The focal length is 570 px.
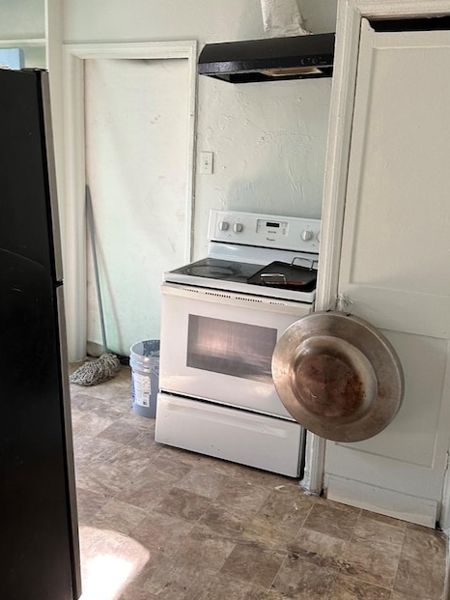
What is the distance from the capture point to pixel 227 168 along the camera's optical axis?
314 centimetres

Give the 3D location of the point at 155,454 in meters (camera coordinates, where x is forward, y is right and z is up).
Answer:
(2.85, -0.34, -0.76)

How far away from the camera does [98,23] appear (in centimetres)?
329

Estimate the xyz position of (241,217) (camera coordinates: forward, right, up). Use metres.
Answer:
(3.09, 0.09, 0.45)

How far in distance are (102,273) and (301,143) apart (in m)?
1.65

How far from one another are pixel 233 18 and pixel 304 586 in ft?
8.65

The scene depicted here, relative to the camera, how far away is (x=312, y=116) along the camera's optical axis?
2.87m

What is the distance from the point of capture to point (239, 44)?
2.57 meters

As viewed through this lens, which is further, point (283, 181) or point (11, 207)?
point (283, 181)

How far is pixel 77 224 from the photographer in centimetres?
368

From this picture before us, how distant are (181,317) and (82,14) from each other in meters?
1.95

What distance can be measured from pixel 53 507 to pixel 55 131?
8.02 feet

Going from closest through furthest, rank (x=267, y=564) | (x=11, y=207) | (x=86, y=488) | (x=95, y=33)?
1. (x=11, y=207)
2. (x=267, y=564)
3. (x=86, y=488)
4. (x=95, y=33)

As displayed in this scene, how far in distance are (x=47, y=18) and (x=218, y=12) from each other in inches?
41.5

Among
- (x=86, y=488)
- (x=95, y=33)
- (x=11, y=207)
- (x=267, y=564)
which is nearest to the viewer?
(x=11, y=207)

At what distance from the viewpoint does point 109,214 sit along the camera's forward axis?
3.72 meters

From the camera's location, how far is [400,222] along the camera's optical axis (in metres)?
2.18

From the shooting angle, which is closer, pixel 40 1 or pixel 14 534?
pixel 14 534

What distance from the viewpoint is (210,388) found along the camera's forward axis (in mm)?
2744

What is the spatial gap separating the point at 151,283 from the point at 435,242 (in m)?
2.01

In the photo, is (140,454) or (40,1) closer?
(140,454)

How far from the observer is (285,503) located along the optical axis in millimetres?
2484

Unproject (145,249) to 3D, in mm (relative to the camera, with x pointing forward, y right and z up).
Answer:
(3668, -510, 324)
